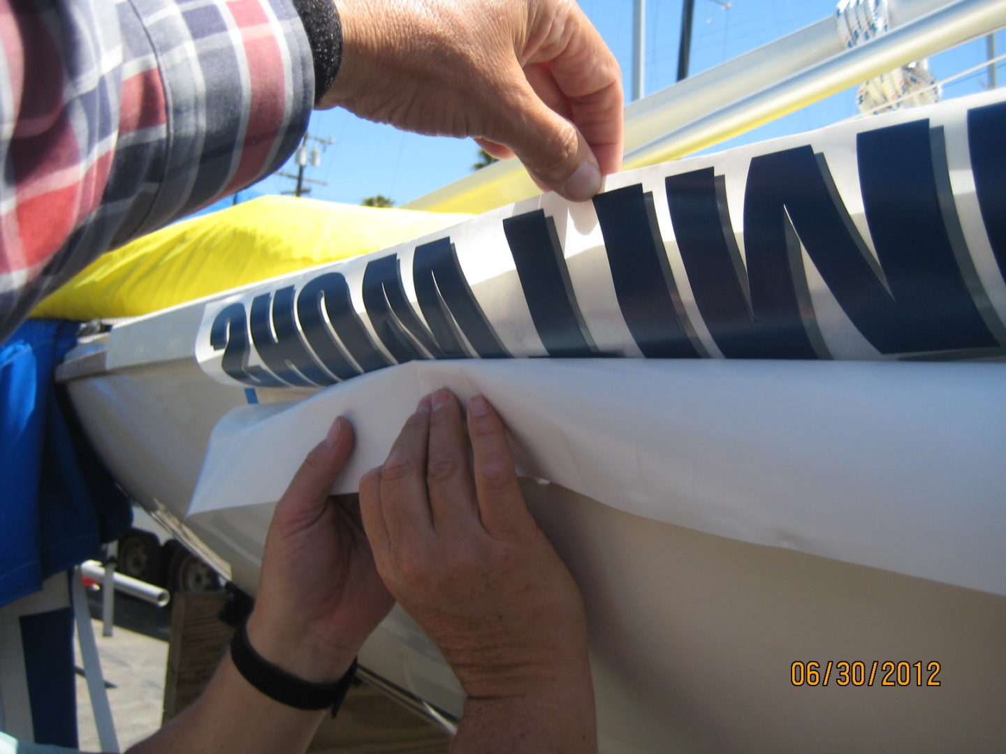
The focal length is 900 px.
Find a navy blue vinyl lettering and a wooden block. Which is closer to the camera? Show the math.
Navy blue vinyl lettering: pixel (909, 249), depth ~ 51.5 cm
Wooden block: pixel (193, 648), depth ~ 134.1 cm
Comparison: 51.5 < 134.1
Closer: navy blue vinyl lettering
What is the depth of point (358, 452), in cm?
72.8
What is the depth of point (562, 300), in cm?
62.6
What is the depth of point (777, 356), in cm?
56.5
